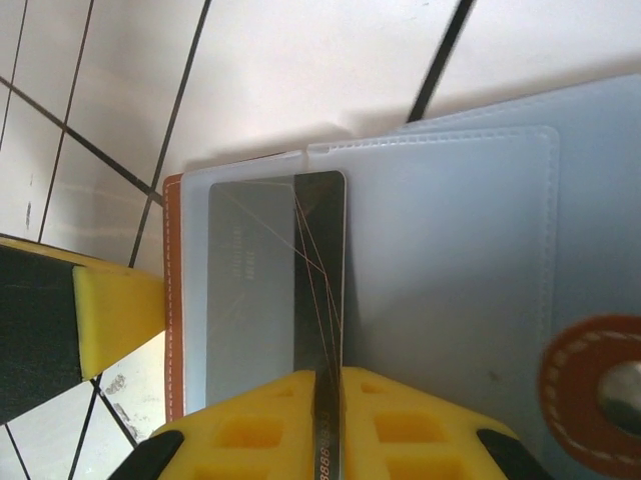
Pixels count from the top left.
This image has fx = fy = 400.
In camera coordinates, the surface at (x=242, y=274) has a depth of 11.7 centimeters.
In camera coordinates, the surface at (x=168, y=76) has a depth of 15.9 centimeters.
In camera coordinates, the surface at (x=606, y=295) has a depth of 7.3 centimeters.
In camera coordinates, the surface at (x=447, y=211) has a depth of 8.8 centimeters.
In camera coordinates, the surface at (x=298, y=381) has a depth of 8.2 centimeters.
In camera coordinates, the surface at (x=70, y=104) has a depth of 21.5 centimeters.
